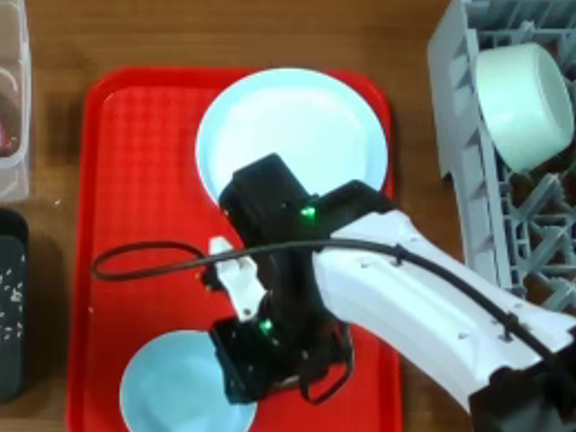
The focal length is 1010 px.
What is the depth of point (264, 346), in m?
0.787
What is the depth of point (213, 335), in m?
0.811
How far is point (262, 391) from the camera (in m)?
0.802
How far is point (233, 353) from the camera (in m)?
0.798
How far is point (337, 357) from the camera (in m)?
0.819
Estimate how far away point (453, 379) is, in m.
0.546
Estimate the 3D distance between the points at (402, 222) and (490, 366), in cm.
14.9
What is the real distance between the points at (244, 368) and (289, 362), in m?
0.035
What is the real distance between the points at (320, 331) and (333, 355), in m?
0.079
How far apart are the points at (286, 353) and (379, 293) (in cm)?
19.6
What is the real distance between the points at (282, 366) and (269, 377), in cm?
1.4
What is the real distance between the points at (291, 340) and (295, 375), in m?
0.050
